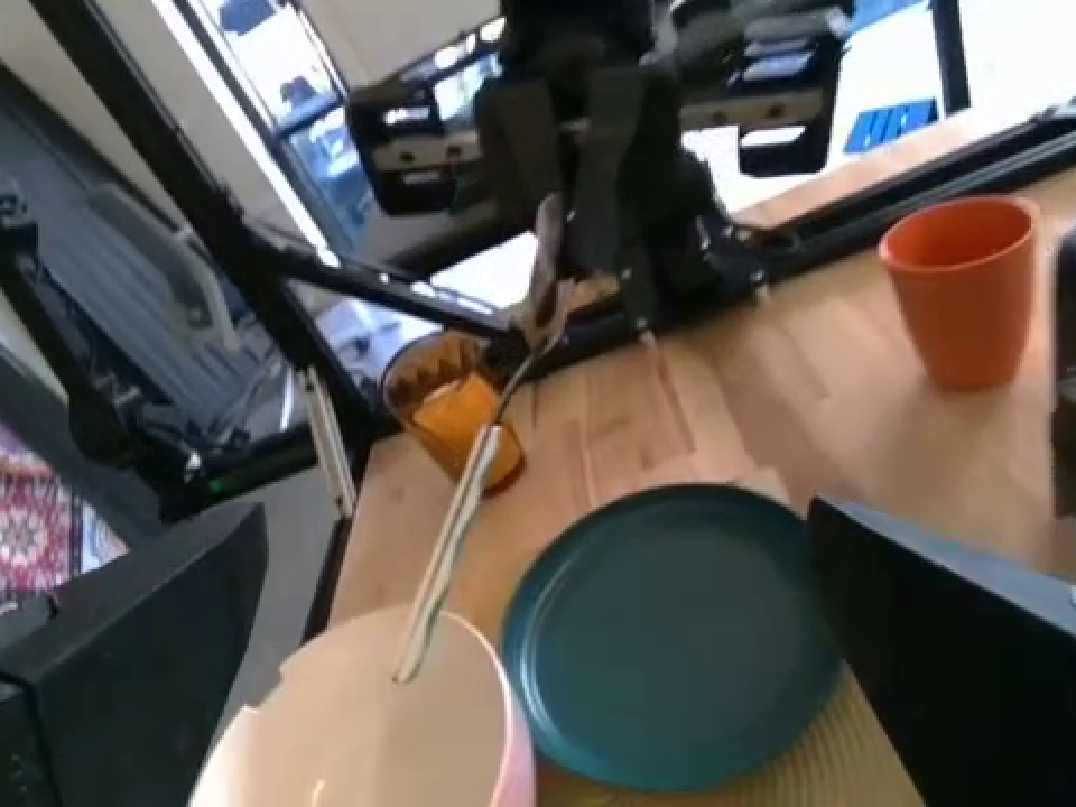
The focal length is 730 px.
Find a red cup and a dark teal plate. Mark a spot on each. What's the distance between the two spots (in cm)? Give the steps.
Red cup: pixel (962, 290), depth ≈ 41.8 cm
Dark teal plate: pixel (669, 646), depth ≈ 41.7 cm
Difference across the image ≈ 26.6 cm
Depth difference = 41.8 − 41.7 = 0.1 cm
Total distance = √(difference across the image² + depth difference²) = √(26.6² + 0.1²) = 26.6 cm
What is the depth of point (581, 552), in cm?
48.1
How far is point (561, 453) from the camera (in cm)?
61.8
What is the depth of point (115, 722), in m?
0.07
